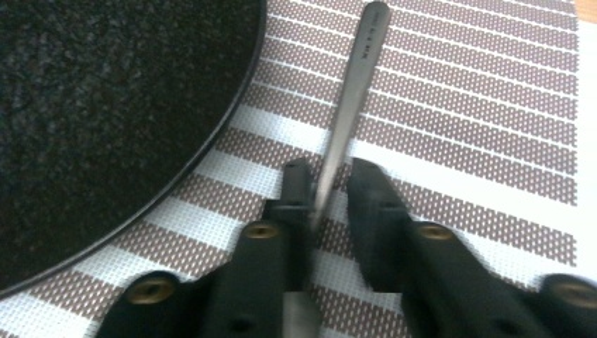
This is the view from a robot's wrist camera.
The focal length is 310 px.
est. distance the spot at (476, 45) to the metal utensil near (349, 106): 3.0 inches
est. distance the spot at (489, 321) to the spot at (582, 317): 0.7 inches
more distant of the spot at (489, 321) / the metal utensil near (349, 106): The metal utensil near (349, 106)
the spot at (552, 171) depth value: 4.6 inches
